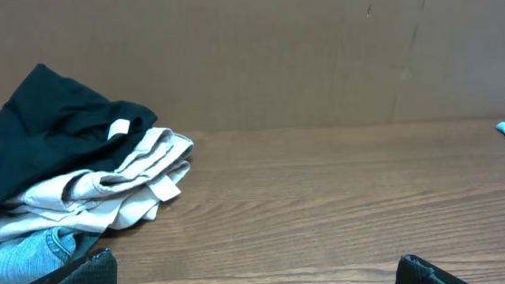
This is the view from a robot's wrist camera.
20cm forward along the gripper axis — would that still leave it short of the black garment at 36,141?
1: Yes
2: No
1
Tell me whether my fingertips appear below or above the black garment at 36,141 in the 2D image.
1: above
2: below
2
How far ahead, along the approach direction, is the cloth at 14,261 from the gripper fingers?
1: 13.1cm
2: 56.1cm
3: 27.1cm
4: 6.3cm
1
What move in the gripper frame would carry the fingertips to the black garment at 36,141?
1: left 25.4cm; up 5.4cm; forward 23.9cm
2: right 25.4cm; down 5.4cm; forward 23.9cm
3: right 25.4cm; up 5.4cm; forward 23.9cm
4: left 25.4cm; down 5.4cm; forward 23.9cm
4
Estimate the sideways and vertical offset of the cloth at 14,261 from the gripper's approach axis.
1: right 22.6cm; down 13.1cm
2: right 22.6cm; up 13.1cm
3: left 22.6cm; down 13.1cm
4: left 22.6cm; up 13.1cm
3
